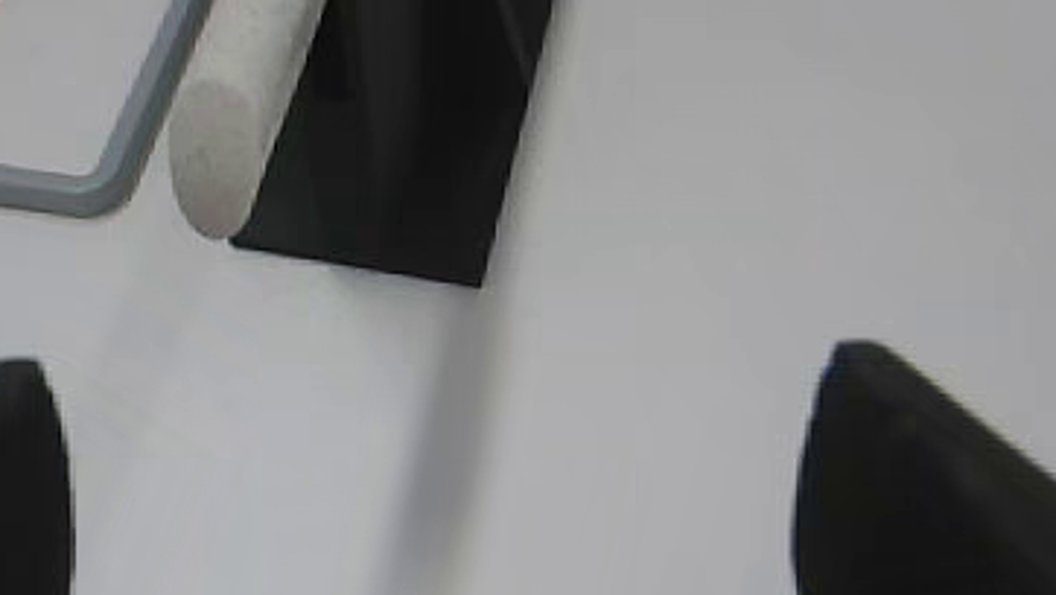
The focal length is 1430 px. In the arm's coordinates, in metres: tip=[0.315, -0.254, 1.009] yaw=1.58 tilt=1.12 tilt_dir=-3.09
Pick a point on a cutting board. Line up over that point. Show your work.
Cutting board: pixel (144, 138)
Spot straight below the gripper: below the picture
Offset right in the picture ≈ -0.109 m
Offset up in the picture ≈ 0.241 m
Picture right, in the arm's axes = (cos(yaw), sin(yaw)) = (cos(1.58), sin(1.58)) = (-0.009, 1.000)
Picture up, in the arm's axes = (-sin(yaw), cos(yaw)) = (-1.000, -0.009)
Move = offset right × picture right + offset up × picture up = -0.109 × (-0.009, 1.000) + 0.241 × (-1.000, -0.009) = (-0.240, -0.111) m
Target = tip + move = (0.315, -0.254) + (-0.240, -0.111) = (0.075, -0.365) m
Length of the move = √((-0.240)² + (-0.111)²) = 0.264 m
Lined up before moving (within 0.02 m)? 0.264 ≥ 0.02, so no
